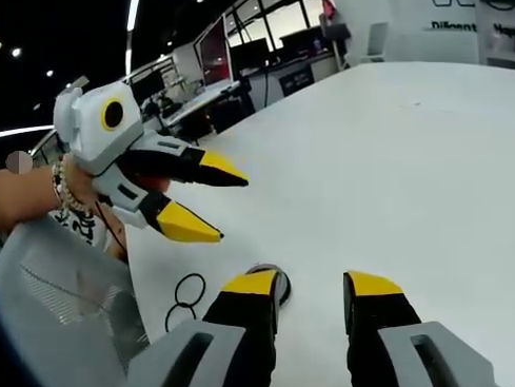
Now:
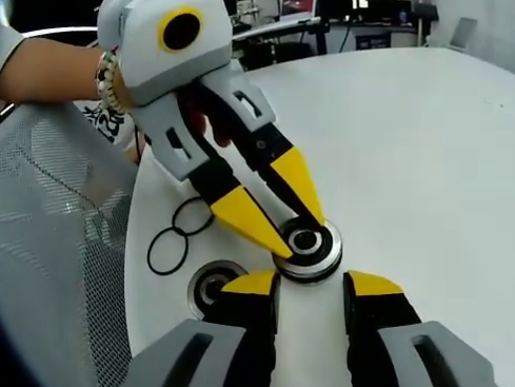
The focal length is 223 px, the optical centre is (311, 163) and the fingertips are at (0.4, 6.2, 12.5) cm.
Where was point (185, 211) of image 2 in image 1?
[183, 286]
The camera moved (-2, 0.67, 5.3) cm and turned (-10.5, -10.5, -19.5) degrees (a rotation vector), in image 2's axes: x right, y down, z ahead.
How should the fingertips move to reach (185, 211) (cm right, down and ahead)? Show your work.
Same point in image 1: (183, 286)
Lens distortion: too large to triangulate
Depth by eye ~ 17.2 cm
Right of the camera ~ -11.2 cm
Down from the camera ~ 4.2 cm
Offset = (right, down, depth) - fingertips = (-11.2, 4.2, 17.2) - (0.4, 6.2, 12.5) = (-11.6, -2.0, 4.7) cm
Would closing now pinch that exact spot? no
